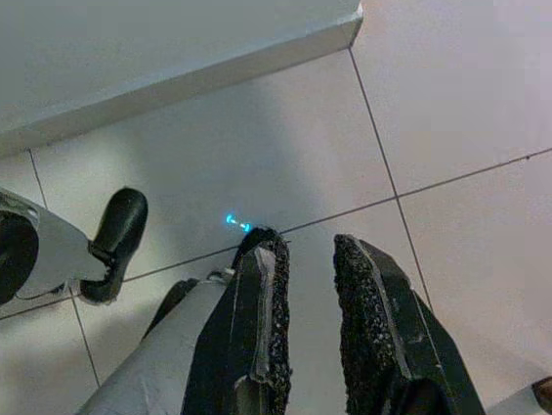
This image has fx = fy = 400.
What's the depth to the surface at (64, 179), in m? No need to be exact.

~0.68 meters.

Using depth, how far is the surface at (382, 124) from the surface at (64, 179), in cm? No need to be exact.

~56 centimeters.

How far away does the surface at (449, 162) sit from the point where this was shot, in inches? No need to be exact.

~27 inches.

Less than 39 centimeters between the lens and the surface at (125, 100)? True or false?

False.

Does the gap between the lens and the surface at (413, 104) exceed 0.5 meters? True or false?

True.

